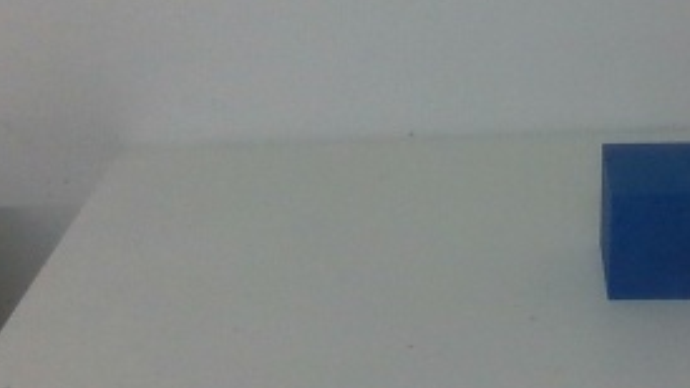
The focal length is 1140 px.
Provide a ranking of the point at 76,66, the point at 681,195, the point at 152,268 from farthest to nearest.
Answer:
the point at 76,66 > the point at 152,268 > the point at 681,195

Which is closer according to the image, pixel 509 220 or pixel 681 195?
pixel 681 195

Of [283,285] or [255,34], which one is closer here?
[283,285]

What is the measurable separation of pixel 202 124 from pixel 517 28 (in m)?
0.188

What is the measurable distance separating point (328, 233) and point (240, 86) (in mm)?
129

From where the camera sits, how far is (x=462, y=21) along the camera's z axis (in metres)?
0.615

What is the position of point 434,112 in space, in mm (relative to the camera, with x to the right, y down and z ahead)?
(50, -46, 641)

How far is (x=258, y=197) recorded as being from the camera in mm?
608

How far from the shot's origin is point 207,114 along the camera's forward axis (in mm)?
660

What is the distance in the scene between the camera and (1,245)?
2.357ft

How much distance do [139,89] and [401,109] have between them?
14.8cm

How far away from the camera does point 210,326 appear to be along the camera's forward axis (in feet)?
1.628

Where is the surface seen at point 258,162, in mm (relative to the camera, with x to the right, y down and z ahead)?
(-48, -18, 649)

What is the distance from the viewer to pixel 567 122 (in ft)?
2.078

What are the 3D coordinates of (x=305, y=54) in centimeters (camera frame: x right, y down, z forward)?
(-2.1, -7.7, 63.6)

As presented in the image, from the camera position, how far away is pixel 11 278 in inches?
28.67

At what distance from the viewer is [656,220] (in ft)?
1.491

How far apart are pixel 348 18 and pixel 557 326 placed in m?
0.235

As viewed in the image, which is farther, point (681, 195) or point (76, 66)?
point (76, 66)

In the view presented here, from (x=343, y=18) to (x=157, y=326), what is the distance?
0.690ft

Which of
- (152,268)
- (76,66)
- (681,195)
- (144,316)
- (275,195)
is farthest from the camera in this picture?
(76,66)

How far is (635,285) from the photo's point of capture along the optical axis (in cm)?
47.0
